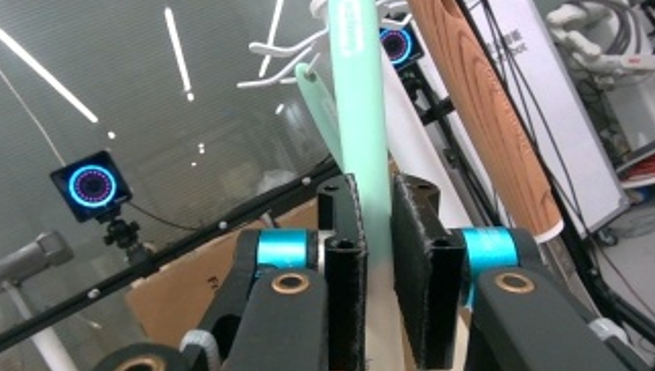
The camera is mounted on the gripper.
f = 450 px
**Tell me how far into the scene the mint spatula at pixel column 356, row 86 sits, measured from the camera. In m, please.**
0.12 meters

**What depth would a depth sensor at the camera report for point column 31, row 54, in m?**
2.34 meters

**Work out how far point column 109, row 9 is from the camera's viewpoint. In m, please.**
2.45 meters

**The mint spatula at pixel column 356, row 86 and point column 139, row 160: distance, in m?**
2.56 meters

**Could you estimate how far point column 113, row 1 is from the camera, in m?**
2.45 meters

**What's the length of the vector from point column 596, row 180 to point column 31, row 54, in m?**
3.03 meters

